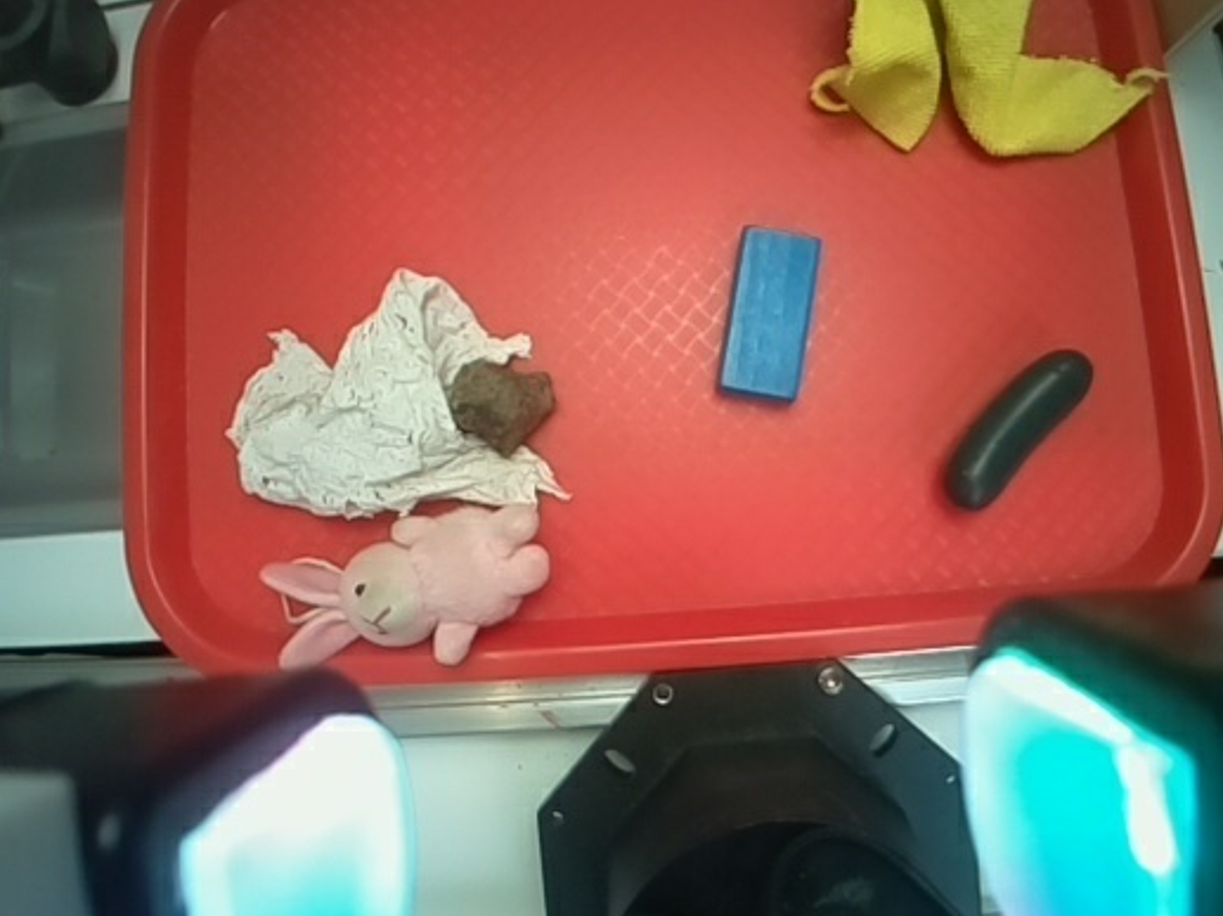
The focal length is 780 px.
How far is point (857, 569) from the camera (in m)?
0.289
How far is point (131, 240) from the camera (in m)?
0.279
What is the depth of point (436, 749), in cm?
28.0
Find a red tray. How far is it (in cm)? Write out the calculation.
Pixel: (613, 74)
Opposite edges: (125, 319), (1191, 238)
Span in pixels = √((1191 − 125)² + (319 − 238)²) = 1069 px
Real span ≈ 40.3 cm
Distance from the camera = focal length × real span / span in pixels = 780 × 40.3 / 1069 = 29.4 cm
